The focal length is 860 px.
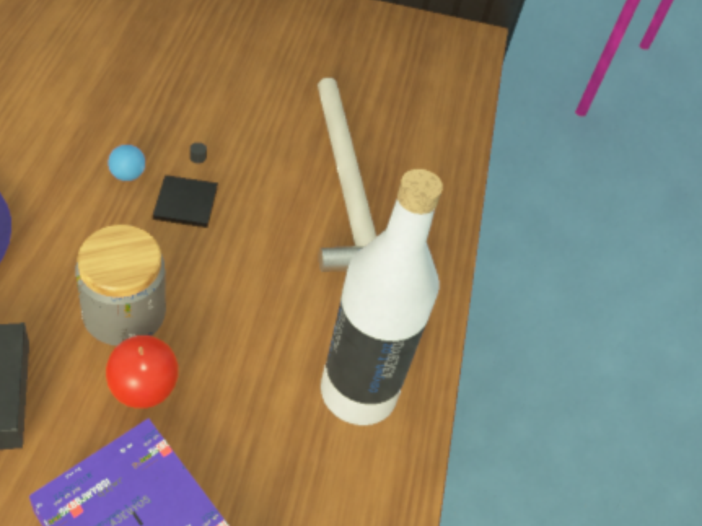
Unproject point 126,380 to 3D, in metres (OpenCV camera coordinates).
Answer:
(-0.204, 0.107, 0.774)

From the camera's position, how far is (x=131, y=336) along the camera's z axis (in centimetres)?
83.9

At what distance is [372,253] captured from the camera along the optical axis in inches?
27.27

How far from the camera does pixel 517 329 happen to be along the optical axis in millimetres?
1755

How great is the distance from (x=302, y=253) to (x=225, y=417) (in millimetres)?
219

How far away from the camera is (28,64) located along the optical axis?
3.570 ft

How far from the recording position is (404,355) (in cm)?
75.9

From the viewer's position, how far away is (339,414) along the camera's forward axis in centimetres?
84.2

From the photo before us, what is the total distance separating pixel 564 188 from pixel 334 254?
3.968 feet

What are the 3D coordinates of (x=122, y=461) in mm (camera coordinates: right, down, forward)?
(-199, 173, 747)

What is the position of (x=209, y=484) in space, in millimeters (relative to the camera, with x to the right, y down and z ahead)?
(-129, 200, 785)

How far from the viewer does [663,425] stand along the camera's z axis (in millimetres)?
1673

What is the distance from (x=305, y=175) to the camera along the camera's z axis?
40.83 inches

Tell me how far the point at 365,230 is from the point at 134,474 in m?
0.372

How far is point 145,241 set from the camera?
0.816m
